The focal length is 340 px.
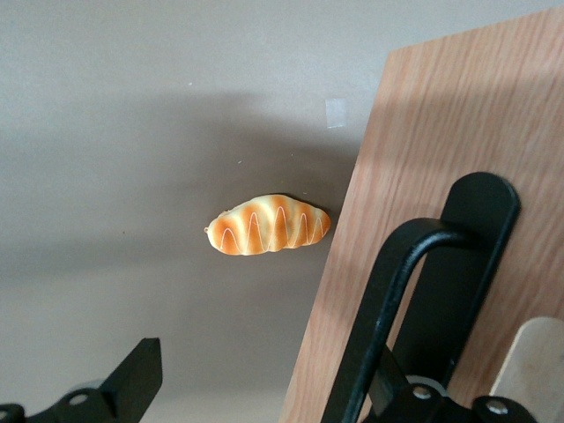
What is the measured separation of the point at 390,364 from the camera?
11.9 cm

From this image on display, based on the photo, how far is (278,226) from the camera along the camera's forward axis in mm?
348

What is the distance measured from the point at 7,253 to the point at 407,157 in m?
0.353

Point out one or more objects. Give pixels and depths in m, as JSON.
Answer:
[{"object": "small bread roll", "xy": [269, 225], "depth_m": 0.346}, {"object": "black bar handle", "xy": [393, 307], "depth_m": 0.118}]

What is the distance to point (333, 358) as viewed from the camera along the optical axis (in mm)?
199

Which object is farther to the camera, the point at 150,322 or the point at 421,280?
the point at 150,322

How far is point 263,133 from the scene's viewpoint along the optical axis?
0.354 m

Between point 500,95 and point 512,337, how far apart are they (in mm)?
89

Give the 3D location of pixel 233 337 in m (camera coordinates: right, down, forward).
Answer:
(-0.061, 0.146, 0.412)

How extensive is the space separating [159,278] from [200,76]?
8.29 inches

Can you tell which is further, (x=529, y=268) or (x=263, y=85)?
(x=263, y=85)

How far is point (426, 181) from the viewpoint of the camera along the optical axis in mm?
156

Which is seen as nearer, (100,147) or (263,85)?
(100,147)

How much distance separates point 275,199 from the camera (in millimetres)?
354

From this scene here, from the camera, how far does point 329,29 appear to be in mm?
344

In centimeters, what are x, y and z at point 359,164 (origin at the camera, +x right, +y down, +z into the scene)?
(4.4, -3.1, 20.3)

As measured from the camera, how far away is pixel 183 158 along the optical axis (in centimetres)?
33.7

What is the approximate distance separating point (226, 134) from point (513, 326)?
29.1 cm
